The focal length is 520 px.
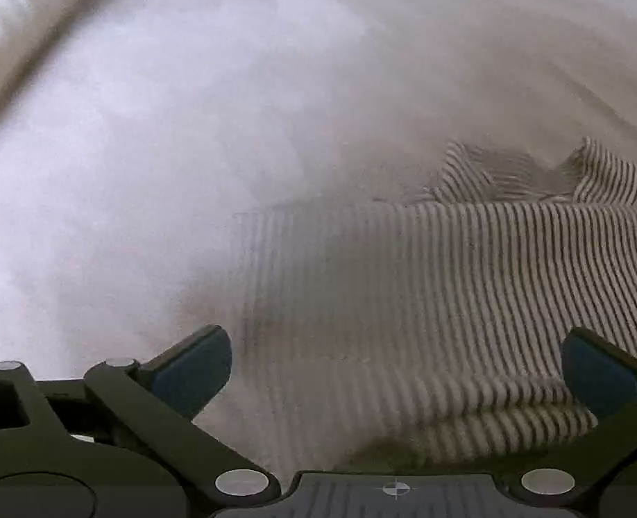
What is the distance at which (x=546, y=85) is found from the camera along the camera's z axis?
0.333 metres

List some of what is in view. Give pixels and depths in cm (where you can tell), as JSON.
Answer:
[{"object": "bed sheet", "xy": [324, 60], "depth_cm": 34.7}, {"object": "striped shirt", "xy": [463, 289]}]

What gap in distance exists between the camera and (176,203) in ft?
0.806

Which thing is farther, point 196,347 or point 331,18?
point 331,18

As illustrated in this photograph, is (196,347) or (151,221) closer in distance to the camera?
(196,347)

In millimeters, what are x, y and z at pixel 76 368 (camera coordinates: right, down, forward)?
(-93, 43, 181)

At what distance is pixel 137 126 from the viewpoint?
0.958ft

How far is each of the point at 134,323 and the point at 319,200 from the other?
4.10 inches

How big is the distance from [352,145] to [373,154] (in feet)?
0.045

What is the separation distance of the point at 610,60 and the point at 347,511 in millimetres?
448

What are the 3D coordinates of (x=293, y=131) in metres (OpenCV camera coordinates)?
(-0.015, -0.071, 0.287)

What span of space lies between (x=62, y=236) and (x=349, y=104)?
18.2 cm

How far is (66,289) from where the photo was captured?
207 millimetres

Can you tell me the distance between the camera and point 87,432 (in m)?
0.085

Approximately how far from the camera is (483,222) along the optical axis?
19.4cm

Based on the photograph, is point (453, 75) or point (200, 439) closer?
point (200, 439)

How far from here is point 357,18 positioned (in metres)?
0.403

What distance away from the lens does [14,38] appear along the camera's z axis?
0.282m
